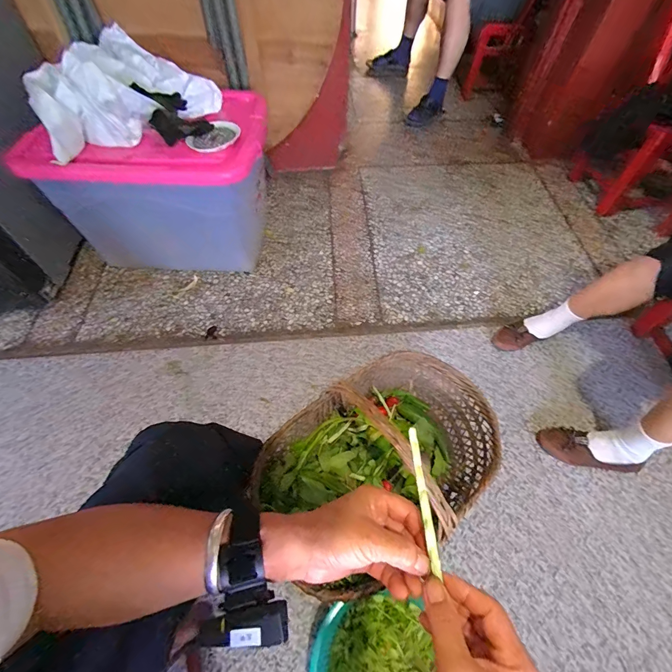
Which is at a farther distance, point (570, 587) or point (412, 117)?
point (412, 117)

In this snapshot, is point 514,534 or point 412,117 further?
point 412,117

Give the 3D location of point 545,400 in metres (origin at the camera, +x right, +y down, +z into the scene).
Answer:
(0.583, 0.179, 0.969)

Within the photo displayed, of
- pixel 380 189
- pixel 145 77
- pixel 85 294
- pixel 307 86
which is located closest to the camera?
pixel 145 77

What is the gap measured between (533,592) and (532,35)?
2128mm

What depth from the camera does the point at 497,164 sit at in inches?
62.18

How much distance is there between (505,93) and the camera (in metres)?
1.735

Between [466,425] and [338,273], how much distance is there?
2.162 ft

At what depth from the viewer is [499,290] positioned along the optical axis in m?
1.186

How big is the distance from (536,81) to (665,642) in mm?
1872

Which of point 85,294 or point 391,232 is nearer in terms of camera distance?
point 85,294

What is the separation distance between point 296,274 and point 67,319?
0.721 m

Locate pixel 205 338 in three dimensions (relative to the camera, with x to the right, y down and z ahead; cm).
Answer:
(-39.2, 0.8, 105.2)

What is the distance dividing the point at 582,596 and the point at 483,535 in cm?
21.5

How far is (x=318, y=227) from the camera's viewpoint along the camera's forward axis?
1331 millimetres

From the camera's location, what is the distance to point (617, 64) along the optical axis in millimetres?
1288

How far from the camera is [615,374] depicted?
1.013 m

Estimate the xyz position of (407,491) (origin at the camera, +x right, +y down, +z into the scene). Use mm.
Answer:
(157, 339, 761)

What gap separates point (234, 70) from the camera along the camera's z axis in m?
1.126

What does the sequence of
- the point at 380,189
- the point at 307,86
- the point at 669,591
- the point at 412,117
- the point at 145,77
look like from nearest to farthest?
the point at 669,591 → the point at 145,77 → the point at 307,86 → the point at 380,189 → the point at 412,117

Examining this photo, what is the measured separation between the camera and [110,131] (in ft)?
2.839

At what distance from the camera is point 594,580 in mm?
749

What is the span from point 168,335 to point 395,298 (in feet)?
2.381
